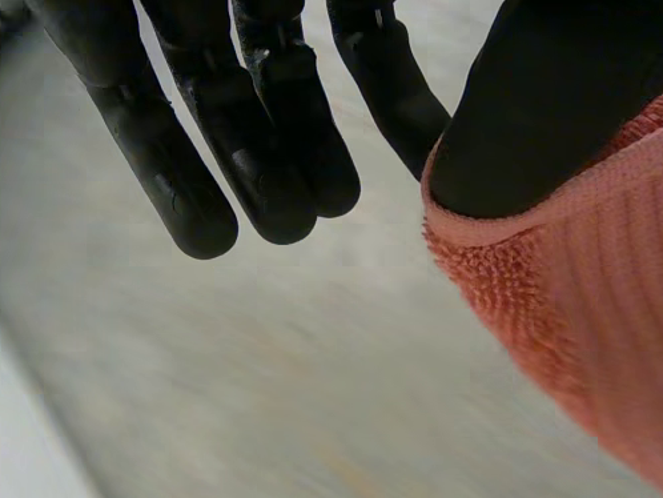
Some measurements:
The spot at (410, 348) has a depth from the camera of 54.8 centimetres.
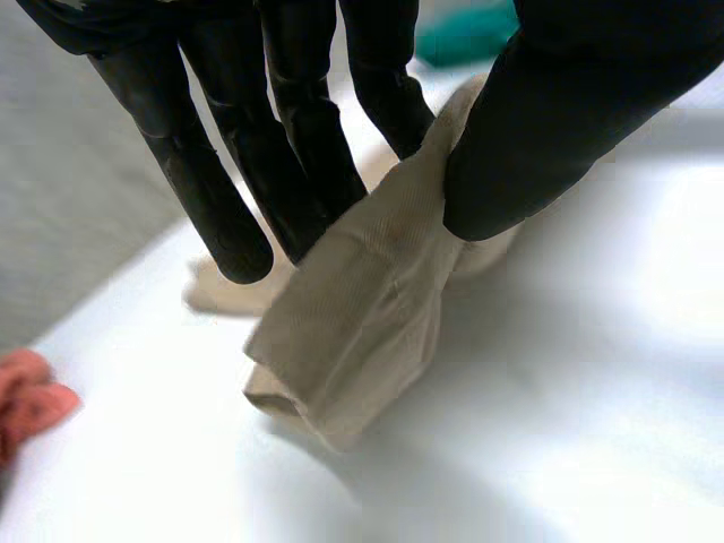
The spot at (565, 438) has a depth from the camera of 25.1 centimetres.
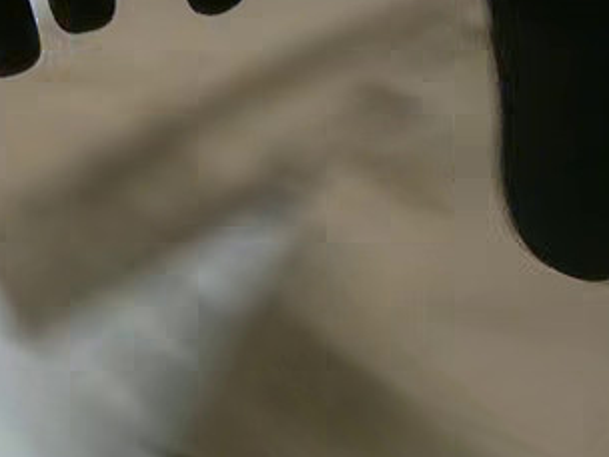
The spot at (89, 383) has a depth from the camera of 27.1 centimetres.
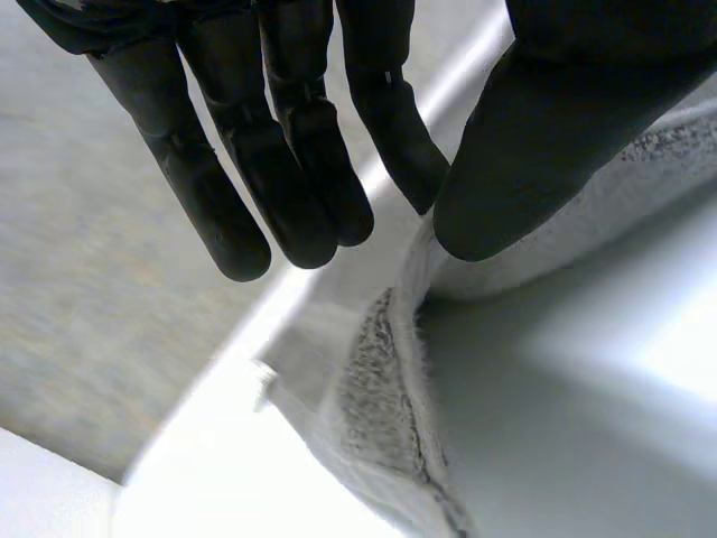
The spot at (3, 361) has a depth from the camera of 55.1 centimetres.
